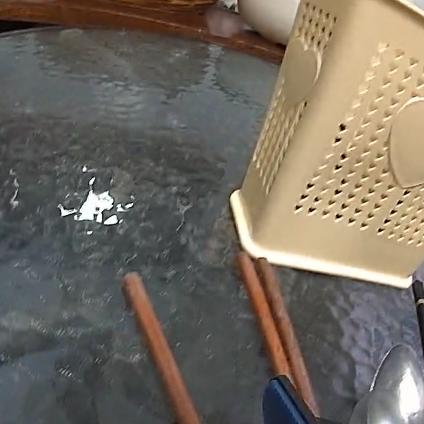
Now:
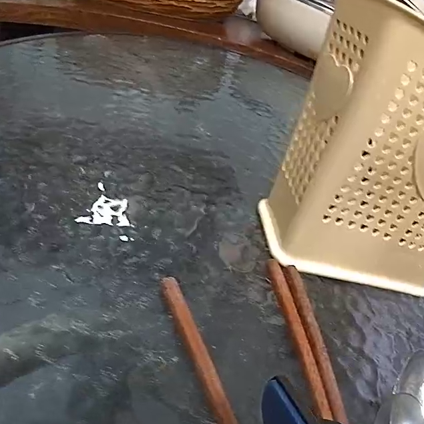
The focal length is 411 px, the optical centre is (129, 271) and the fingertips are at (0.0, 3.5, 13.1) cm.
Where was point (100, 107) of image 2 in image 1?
[72, 102]
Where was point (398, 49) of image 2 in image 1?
[368, 29]
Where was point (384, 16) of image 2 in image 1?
out of view
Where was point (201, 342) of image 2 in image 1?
[163, 339]
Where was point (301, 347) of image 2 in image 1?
[271, 343]
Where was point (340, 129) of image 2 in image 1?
[309, 115]
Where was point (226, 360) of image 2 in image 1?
[191, 357]
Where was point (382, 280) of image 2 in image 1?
[360, 271]
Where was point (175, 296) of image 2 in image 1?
[137, 292]
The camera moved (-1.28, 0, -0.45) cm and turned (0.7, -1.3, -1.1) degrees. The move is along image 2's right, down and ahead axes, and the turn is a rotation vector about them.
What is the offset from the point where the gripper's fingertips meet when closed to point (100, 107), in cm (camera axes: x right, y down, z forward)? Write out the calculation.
Match in image 1: (72, 102)
Lens distortion: too large to triangulate
Estimated depth ~ 32.3 cm
Right of the camera ~ -2.4 cm
Down from the camera ~ -13.7 cm
From the fingertips = (right, down, depth) - fingertips = (-2.4, -13.7, 32.3) - (0.0, 3.5, 13.1) = (-2.4, -17.2, 19.2) cm
Between the fingers? no
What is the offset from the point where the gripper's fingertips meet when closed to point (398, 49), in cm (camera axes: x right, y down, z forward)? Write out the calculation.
Match in image 1: (368, 29)
Lens distortion: too large to triangulate
Estimated depth ~ 12.3 cm
Right of the camera ~ 11.1 cm
Down from the camera ~ -9.1 cm
From the fingertips = (right, down, depth) - fingertips = (11.1, -9.1, 12.3) - (0.0, 3.5, 13.1) = (11.1, -12.6, -0.8) cm
Between the fingers? no
